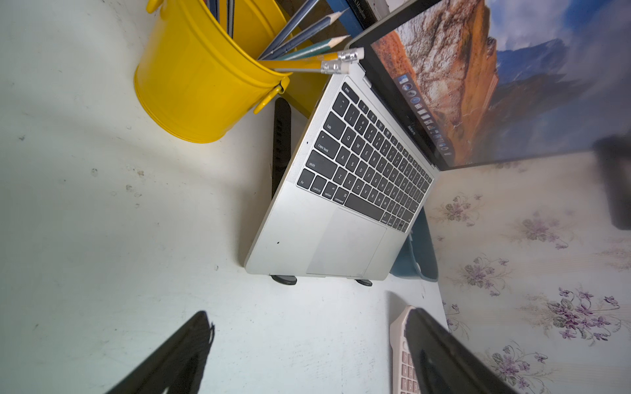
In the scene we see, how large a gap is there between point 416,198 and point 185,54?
14.39 inches

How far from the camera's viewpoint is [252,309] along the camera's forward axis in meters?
0.217

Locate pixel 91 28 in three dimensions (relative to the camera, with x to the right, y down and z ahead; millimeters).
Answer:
(-184, -130, 184)

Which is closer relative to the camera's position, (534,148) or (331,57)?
(331,57)

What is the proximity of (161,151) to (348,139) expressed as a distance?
0.176m

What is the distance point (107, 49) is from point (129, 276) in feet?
0.589

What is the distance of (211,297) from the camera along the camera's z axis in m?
0.192

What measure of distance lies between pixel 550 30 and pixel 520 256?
27.78 inches

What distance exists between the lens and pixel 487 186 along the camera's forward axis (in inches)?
30.58

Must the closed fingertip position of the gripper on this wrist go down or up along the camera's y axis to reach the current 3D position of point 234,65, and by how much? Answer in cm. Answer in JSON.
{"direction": "up", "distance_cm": 13.3}

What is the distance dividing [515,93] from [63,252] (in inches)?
16.91

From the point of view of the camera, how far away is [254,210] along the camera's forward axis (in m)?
0.253

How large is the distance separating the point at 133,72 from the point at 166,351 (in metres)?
0.228

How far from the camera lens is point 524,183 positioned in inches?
28.15

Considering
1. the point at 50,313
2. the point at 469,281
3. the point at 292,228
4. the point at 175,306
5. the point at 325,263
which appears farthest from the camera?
the point at 469,281

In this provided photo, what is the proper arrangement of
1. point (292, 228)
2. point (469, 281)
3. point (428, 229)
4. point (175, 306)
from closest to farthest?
point (175, 306) → point (292, 228) → point (428, 229) → point (469, 281)

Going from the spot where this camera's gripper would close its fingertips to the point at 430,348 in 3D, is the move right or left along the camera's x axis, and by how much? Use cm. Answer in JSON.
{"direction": "right", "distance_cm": 4.2}

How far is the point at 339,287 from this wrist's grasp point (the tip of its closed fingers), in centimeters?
25.0

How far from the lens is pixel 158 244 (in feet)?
0.571

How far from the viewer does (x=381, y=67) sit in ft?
0.710

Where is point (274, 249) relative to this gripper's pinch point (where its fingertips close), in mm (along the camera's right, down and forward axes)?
(-37, 1, 126)

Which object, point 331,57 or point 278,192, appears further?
point 278,192

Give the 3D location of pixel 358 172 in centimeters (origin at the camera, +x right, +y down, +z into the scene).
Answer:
(5.5, -2.4, 26.0)

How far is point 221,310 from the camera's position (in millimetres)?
194

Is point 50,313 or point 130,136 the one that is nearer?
point 50,313

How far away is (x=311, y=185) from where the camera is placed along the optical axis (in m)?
0.222

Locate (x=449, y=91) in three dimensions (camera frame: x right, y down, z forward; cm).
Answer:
(15.8, -11.0, 25.3)
